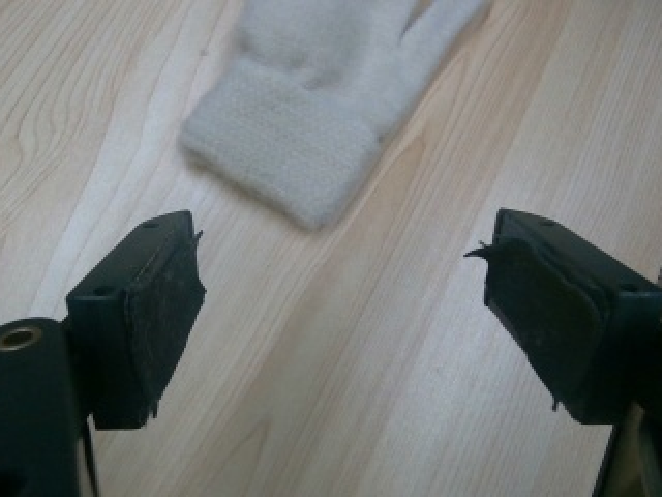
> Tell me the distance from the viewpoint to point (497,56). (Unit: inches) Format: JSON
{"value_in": 9.0}
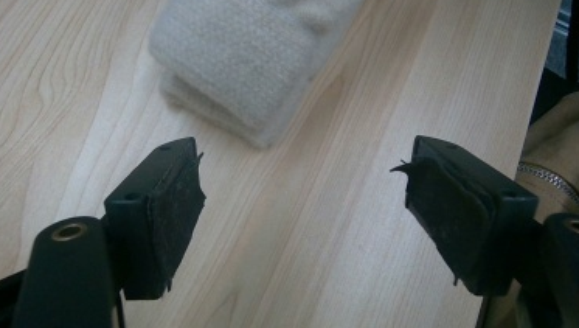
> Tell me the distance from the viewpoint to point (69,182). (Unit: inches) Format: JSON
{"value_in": 7.3}
